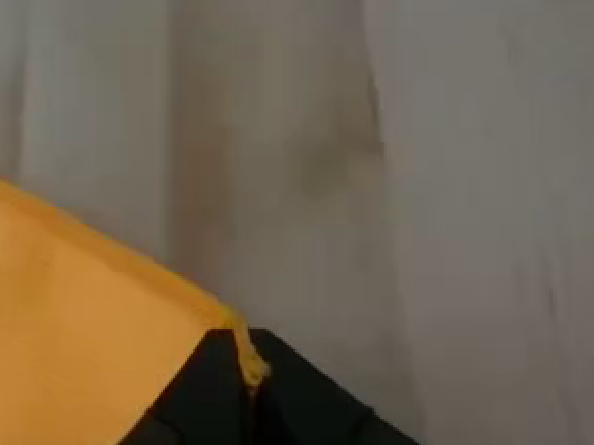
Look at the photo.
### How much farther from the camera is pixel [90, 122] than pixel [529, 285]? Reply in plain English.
Looks like 37 millimetres.

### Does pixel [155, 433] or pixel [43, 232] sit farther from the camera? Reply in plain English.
It's pixel [43, 232].

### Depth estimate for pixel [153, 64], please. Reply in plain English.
Depth: 172 millimetres.

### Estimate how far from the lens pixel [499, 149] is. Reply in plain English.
Approximately 144 millimetres.

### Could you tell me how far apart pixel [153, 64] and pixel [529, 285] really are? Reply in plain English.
approx 105 millimetres

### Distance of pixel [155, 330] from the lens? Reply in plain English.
I'd say 141 millimetres.

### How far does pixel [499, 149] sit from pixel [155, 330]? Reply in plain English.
Just about 81 millimetres.

